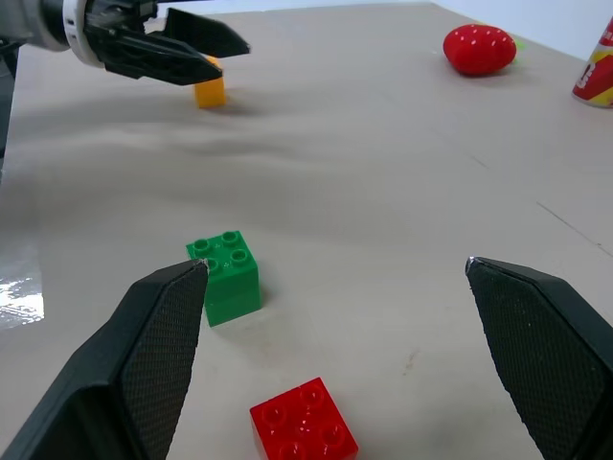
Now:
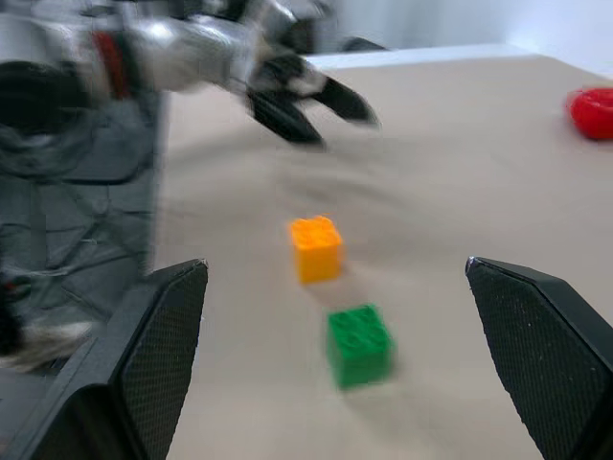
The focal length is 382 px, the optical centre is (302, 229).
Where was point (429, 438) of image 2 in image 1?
[301, 355]
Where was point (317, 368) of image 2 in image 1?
hidden
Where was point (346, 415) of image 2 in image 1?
[216, 347]
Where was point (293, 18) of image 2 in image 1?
out of view
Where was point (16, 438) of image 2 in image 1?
on the gripper
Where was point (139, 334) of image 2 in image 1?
on the gripper
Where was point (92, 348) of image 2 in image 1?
on the gripper
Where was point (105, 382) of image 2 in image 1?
on the gripper
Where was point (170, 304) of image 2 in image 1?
on the gripper
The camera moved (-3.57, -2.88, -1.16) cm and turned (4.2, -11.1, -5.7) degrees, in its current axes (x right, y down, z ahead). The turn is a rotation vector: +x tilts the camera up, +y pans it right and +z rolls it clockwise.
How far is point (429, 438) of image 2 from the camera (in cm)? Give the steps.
Same point in image 1: (301, 355)
Lens distortion: small
Corrected for the turn = (301, 355) rotated by (-4.2, 11.1, 5.7) degrees = (362, 392)
Shift in x = 362 − 429 = -67 px
Pixels from centre = 362 − 302 = 60 px
Depth = (focal length × move right − pixels from centre × move ahead) / shift = (382 × (-3.57) − 60 × (-1.16)) / (-67) = (-1363.74 − (-69.6)) / (-67) = -1294.14 / (-67) = 19.3 cm
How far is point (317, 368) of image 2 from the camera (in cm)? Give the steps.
Same point in image 1: hidden, so can't triangulate
Depth by eye ≈ 22.5 cm
